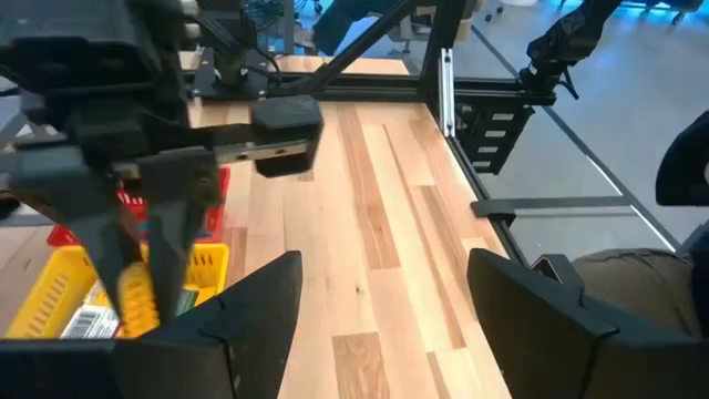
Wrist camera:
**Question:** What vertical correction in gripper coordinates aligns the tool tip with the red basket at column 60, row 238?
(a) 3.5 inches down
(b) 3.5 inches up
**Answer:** a

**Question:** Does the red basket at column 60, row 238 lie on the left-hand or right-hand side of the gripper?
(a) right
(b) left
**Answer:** b

